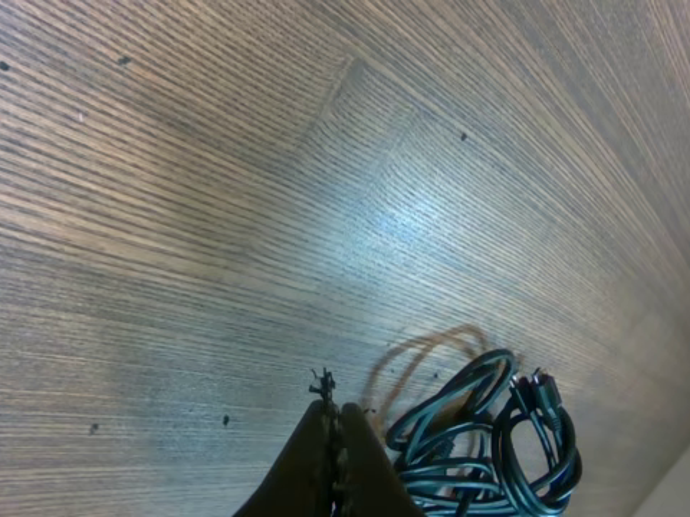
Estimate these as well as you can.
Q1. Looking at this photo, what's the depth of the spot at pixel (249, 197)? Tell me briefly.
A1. Somewhere near 16.4 cm.

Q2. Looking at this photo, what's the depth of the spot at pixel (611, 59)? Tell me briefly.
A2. Somewhere near 23.2 cm.

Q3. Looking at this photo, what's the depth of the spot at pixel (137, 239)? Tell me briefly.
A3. Somewhere near 15.0 cm.

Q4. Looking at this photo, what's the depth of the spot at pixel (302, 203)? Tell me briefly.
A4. Somewhere near 17.6 cm.

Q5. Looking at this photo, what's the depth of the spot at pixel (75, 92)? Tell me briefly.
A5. Somewhere near 12.4 cm.

